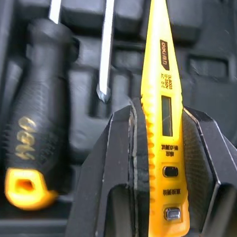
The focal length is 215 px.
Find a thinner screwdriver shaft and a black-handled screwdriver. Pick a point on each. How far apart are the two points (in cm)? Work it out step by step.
Thinner screwdriver shaft: at (104, 40), depth ~ 11.6 cm
Black-handled screwdriver: at (33, 138), depth ~ 9.6 cm
Difference across the image ~ 5.8 cm
Depth difference = 11.6 - 9.6 = 2.0 cm
Distance = sqrt(difference across the image**2 + depth difference**2) = sqrt(5.8**2 + 2.0**2) = 6.1 cm
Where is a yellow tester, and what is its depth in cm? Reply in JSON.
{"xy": [162, 106], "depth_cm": 9.0}
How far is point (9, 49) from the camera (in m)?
0.108
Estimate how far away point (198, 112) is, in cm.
8.6
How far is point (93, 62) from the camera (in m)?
0.115
